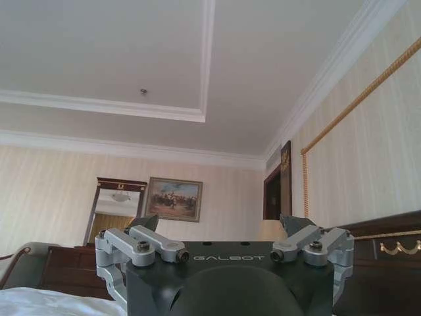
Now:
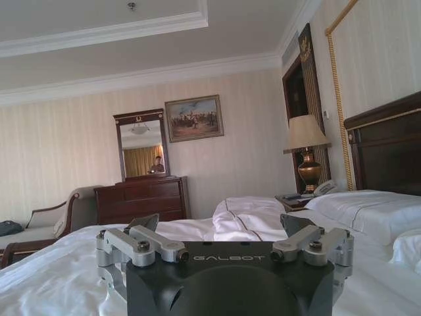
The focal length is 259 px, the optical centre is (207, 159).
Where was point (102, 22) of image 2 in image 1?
[115, 97]
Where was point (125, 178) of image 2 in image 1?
[87, 242]
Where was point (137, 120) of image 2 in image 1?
[118, 187]
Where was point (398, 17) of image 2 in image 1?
[353, 155]
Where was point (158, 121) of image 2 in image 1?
[138, 193]
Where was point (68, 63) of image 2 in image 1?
[72, 122]
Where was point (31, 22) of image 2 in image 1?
[54, 83]
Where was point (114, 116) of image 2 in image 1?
[98, 178]
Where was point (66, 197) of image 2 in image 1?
[16, 249]
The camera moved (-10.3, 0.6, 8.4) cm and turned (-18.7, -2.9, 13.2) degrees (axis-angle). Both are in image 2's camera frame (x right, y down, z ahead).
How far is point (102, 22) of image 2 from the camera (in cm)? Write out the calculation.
Same point in image 1: (115, 97)
Lens distortion: small
Corrected for the turn = (115, 97) rotated by (18.7, 2.9, -13.2) degrees = (95, 25)
Disparity in x = 95 - 102 = -7 px, too small to triangulate
Depth ~ 265.9 cm
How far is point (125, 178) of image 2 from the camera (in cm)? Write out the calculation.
Same point in image 1: (87, 242)
Lens distortion: small
Corrected for the turn = (87, 242) rotated by (18.7, 2.9, -13.2) degrees = (120, 176)
Disparity in x = 120 - 125 = -5 px, too small to triangulate
Depth ~ 368.8 cm
